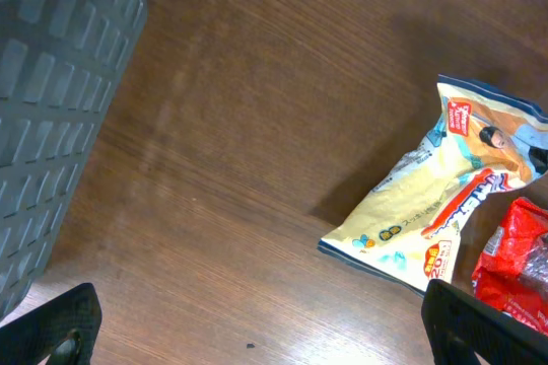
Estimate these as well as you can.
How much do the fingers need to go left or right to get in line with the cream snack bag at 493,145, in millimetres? Right by 167 millimeters.
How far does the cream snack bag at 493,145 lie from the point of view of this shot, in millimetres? 236 millimeters.
